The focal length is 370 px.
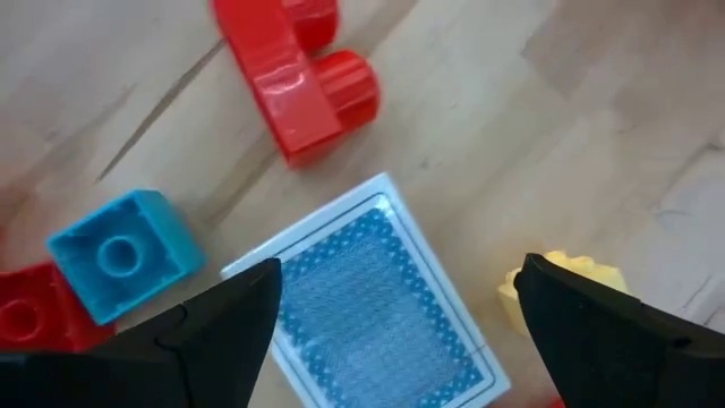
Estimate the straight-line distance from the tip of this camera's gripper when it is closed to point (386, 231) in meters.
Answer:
0.021

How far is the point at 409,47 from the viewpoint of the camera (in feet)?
0.481

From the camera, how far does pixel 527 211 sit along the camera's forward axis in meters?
0.152

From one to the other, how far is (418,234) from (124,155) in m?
0.113

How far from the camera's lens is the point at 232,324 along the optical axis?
7.6 centimetres

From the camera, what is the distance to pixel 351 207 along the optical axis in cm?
12.6

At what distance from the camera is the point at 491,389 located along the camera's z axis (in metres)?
0.132

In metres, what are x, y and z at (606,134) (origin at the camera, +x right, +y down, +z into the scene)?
(0.103, -0.031, 0.155)

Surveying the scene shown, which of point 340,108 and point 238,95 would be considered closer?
point 340,108

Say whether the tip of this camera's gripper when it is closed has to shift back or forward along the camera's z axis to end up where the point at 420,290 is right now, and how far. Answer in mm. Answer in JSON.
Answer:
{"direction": "forward", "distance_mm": 19}

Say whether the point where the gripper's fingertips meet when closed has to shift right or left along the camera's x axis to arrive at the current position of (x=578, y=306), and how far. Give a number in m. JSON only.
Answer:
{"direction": "right", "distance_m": 0.036}

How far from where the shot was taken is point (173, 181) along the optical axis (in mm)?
138

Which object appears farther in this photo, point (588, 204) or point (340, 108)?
point (588, 204)

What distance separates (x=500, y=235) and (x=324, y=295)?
7.6 centimetres

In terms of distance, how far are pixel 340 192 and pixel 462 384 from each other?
84 mm

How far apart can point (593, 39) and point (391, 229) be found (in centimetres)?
12.1

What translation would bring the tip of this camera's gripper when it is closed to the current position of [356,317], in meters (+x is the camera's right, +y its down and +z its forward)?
(-0.013, 0.019, 0.017)

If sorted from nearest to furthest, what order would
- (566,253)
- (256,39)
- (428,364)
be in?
(256,39) → (428,364) → (566,253)

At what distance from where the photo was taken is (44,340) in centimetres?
11.6

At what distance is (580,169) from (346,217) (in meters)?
0.103

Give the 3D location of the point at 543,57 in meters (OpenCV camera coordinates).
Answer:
(0.074, -0.063, 0.152)

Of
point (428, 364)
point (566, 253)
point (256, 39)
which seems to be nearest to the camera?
point (256, 39)

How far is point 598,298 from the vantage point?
0.248 ft

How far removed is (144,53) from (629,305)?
0.169m

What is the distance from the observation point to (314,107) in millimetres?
112

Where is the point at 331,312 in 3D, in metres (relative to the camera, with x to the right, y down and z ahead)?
(-0.012, 0.036, 0.126)

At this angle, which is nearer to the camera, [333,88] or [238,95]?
[333,88]
